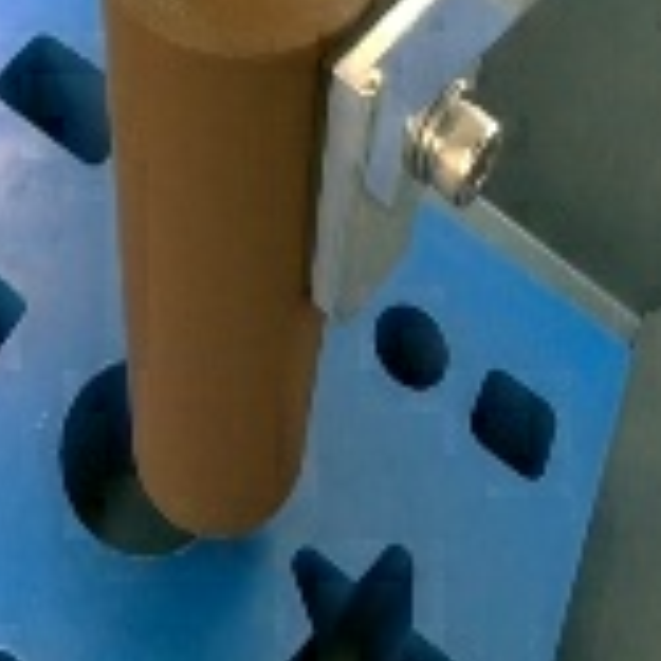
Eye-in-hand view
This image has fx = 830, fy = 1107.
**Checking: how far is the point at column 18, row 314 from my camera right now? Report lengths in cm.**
Measured from the camera, the point at column 18, row 314 is 22.2 centimeters away.

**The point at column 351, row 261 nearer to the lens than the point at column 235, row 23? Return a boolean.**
false

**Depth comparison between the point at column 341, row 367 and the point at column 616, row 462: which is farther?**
Comparing how far the point at column 341, row 367 and the point at column 616, row 462 are from the camera, the farther is the point at column 616, row 462.

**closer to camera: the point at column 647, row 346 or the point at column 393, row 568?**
Of the point at column 647, row 346 and the point at column 393, row 568, the camera is closer to the point at column 393, row 568.

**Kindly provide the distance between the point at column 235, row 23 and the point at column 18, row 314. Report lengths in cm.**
Taking depth into account, the point at column 235, row 23 and the point at column 18, row 314 are 14.3 centimeters apart.

